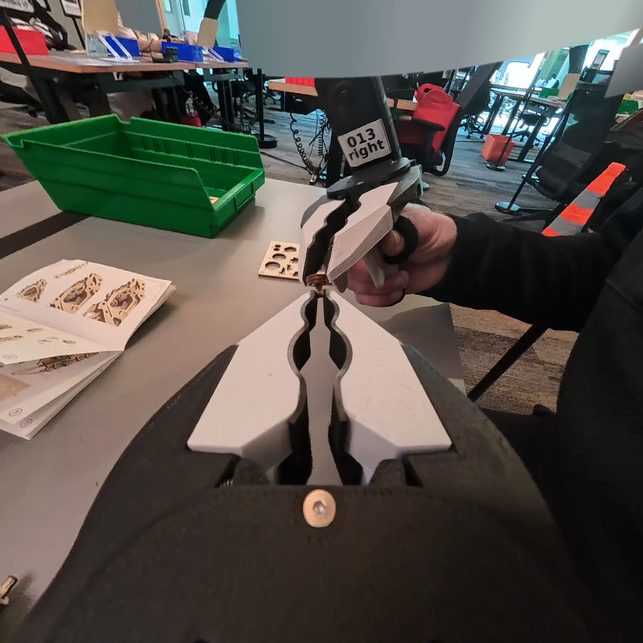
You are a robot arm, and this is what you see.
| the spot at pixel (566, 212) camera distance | 1.219m |
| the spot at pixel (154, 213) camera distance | 0.404m |
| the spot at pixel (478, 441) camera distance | 0.064m |
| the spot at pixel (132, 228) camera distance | 0.419m |
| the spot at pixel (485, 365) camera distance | 1.177m |
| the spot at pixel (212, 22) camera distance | 2.577m |
